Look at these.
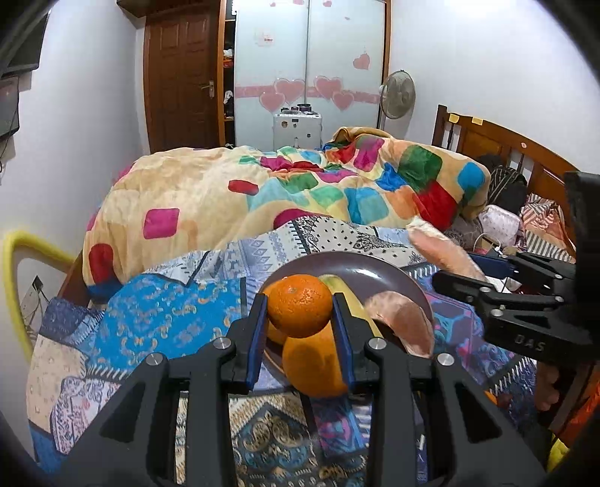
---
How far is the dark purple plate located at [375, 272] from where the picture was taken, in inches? 11.4 inches.
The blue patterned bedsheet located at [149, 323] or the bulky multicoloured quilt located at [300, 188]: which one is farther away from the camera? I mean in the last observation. The bulky multicoloured quilt.
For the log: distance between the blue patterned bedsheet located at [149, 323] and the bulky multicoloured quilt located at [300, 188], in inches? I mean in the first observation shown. 20.3 inches.
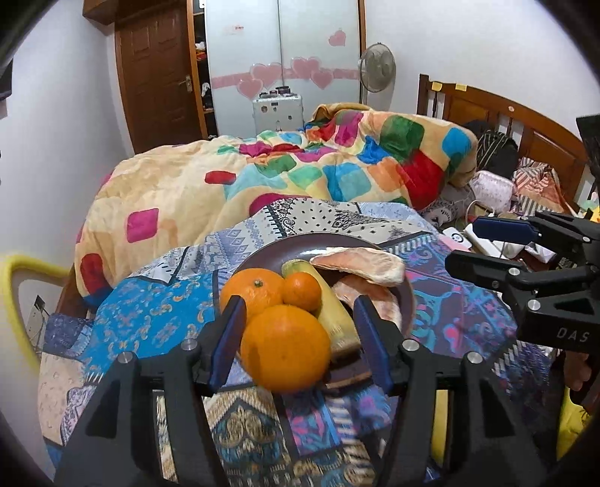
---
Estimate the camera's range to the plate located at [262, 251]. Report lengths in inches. 11.2 inches.
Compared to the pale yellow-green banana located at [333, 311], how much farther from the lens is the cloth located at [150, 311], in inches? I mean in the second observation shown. 1.8 inches.
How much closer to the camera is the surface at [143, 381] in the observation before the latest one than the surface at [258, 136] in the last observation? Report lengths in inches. 36.5 inches.
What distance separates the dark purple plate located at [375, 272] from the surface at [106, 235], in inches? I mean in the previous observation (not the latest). 24.4 inches.
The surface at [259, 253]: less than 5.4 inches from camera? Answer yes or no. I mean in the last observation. No.
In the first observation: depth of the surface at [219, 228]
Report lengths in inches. 18.4 inches.
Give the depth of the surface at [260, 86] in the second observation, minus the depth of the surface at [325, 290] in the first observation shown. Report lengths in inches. 58.8 inches.
